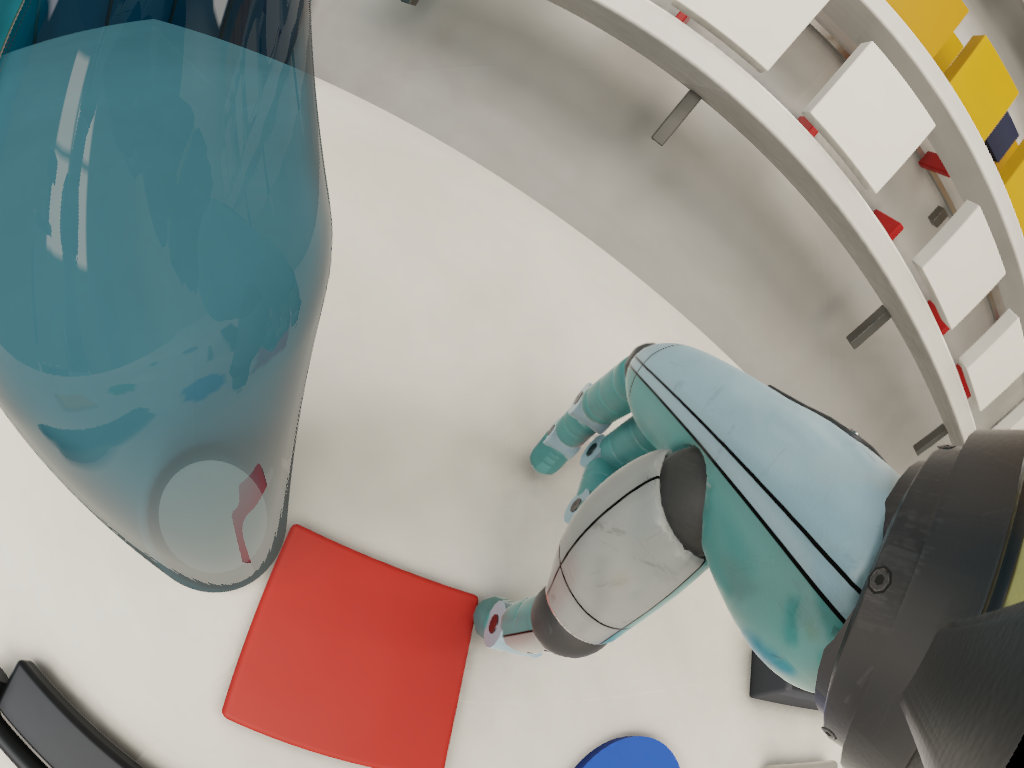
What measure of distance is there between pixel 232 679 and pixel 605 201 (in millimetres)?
1373

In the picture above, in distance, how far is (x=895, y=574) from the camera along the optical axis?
0.03 m

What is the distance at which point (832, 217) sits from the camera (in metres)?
0.66

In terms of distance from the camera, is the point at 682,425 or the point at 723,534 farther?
the point at 682,425

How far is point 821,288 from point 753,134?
0.74 metres

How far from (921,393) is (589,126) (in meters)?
1.75

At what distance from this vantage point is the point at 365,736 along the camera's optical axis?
105 millimetres

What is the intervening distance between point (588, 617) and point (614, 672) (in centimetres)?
13.7

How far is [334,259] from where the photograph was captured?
25.5 cm

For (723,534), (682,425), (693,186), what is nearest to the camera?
(723,534)

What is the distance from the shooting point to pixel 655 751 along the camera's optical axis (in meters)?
0.15

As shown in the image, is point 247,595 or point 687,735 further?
point 687,735

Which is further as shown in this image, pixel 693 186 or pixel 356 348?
pixel 693 186

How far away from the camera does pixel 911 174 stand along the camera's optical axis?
72.7 centimetres

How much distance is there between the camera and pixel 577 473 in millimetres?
254

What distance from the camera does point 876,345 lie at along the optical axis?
1.11 meters

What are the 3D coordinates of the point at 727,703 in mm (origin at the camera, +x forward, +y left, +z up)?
(192, -150, -223)

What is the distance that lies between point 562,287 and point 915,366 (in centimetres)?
174.6

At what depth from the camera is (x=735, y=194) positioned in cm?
104.2

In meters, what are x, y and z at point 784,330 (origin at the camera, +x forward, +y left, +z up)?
(1.242, -0.996, 0.196)

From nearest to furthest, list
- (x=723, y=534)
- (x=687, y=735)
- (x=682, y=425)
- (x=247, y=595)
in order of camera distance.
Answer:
(x=723, y=534) → (x=682, y=425) → (x=247, y=595) → (x=687, y=735)

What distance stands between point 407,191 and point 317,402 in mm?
263

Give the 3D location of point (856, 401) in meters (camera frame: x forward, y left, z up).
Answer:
(1.274, -1.451, -0.074)
